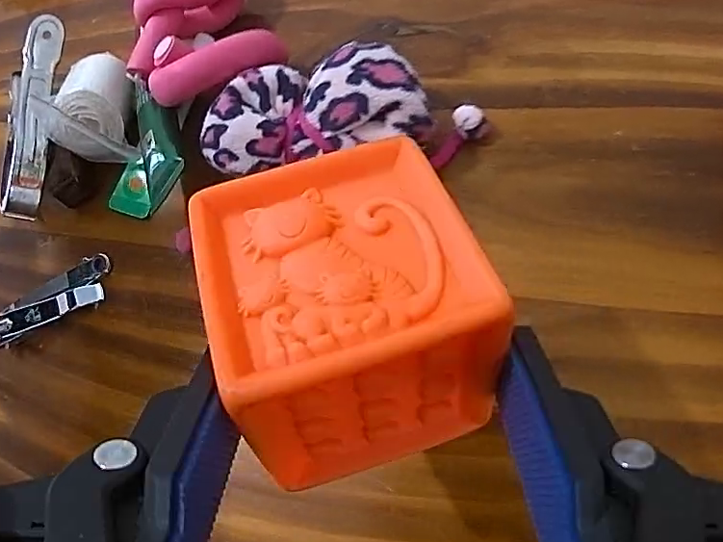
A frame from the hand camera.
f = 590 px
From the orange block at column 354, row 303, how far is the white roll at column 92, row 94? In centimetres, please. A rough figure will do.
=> 20
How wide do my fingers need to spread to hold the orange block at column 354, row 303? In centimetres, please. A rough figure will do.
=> 5
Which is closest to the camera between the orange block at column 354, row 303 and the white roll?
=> orange block
